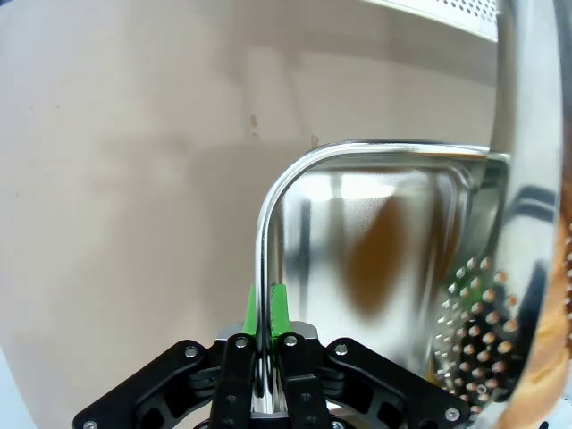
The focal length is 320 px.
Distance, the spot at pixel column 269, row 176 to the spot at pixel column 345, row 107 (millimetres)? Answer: About 98 millimeters
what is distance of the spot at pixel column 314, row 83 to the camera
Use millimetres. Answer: About 284 millimeters
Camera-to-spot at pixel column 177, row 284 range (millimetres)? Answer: About 285 millimeters
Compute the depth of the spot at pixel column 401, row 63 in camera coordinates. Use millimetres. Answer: About 298 millimeters
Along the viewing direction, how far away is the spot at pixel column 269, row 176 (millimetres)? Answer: About 286 millimeters
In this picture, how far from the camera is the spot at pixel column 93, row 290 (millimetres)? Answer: About 269 millimeters
